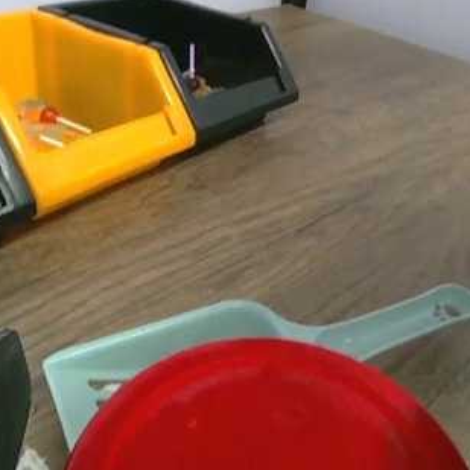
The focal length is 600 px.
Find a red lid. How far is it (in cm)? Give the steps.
Pixel: (238, 422)
Edge pixels: (92, 422), (435, 422)
Size in pixels = 435 − 92 = 343 px
Physical size ≈ 5.4 cm
Depth = focal length × physical size ÷ size in pixels = 600 × 5.4 ÷ 343 = 9.4 cm
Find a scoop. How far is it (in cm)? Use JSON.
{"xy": [82, 373], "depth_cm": 23.6}
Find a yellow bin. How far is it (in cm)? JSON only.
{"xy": [107, 84], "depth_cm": 42.7}
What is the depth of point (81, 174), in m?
0.33
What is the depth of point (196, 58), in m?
0.54
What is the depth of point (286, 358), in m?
0.10
